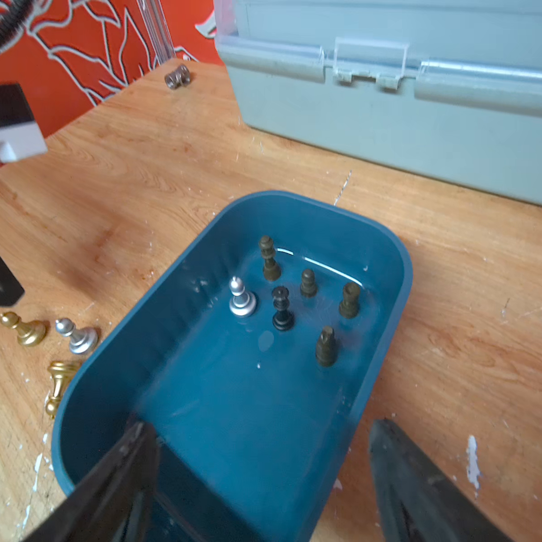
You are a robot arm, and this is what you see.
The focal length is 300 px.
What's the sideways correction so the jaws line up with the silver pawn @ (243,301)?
Roughly 2.0 cm left for the silver pawn @ (243,301).
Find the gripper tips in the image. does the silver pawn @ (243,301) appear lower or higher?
The silver pawn @ (243,301) is higher in the image.
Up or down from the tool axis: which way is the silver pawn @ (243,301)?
In the gripper frame, pointing straight at the silver pawn @ (243,301) requires the gripper to move down.
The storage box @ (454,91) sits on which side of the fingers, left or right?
The storage box @ (454,91)? right.
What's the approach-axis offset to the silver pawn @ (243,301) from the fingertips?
16.9 cm more.
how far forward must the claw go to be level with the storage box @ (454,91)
23.5 cm along the approach axis.
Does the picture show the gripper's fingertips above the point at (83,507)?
Yes.
